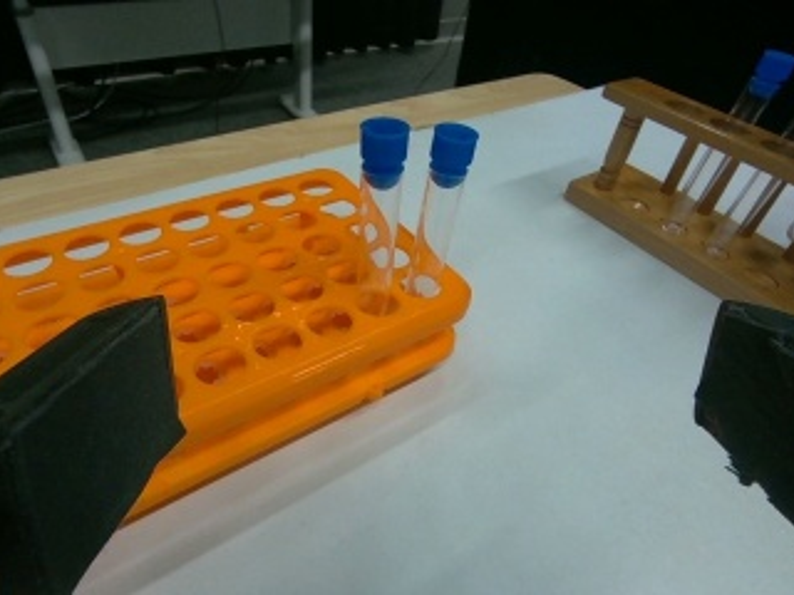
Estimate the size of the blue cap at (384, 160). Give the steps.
Actual size ≈ 2.2 cm
Endpoints: (384, 117), (384, 187)
Size in pixels = 187 − 117 = 70 px
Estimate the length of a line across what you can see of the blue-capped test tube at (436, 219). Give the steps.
Actual size ≈ 7.2 cm
Endpoints: (420, 296), (458, 124)
Size in pixels = √((458 − 420)² + (296 − 124)²) = 176 px
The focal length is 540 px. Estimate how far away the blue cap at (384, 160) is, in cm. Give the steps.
Distance from the camera = focal length × actual size ÷ size in pixels = 540 × 2.2 ÷ 70 = 17.0 cm
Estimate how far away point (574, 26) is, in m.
1.179
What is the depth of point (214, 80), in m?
2.039
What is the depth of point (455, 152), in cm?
18.9
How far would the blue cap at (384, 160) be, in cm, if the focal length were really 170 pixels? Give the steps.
Distance from the camera = focal length × actual size ÷ size in pixels = 170 × 2.2 ÷ 70 = 5.3 cm
